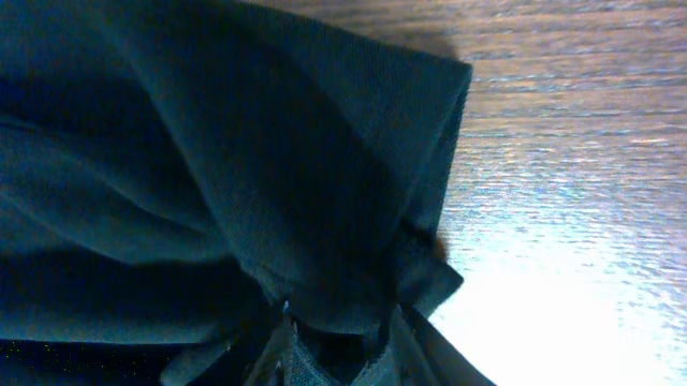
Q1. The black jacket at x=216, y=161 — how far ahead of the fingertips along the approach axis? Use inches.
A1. 0.9 inches.

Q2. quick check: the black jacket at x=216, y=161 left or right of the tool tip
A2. Left.

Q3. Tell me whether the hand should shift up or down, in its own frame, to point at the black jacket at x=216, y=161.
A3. Up.

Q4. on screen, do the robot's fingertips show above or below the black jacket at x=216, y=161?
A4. Below.

